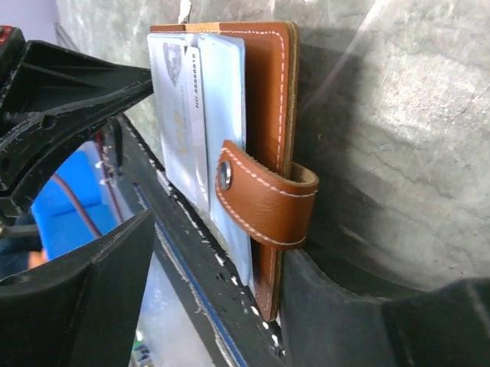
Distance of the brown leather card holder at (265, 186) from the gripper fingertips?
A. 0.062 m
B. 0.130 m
A
